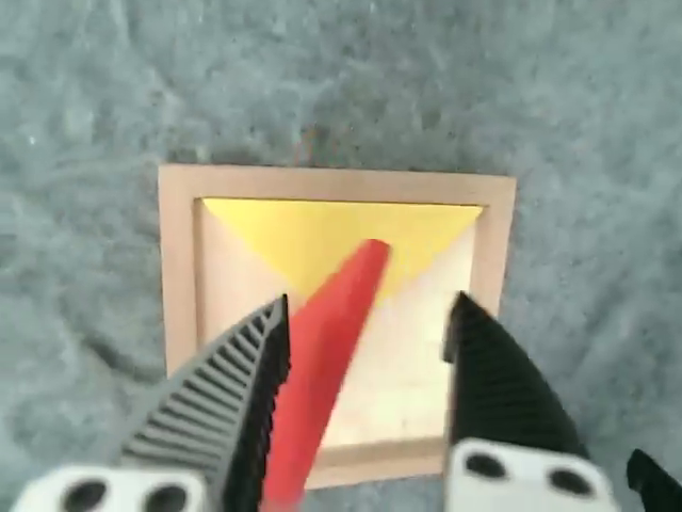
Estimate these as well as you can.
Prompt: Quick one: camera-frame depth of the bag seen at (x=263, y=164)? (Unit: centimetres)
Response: I'd need a view that shows the bag, and this one doesn't.

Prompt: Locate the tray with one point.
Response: (x=336, y=181)

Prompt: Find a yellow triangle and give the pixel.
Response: (x=321, y=228)

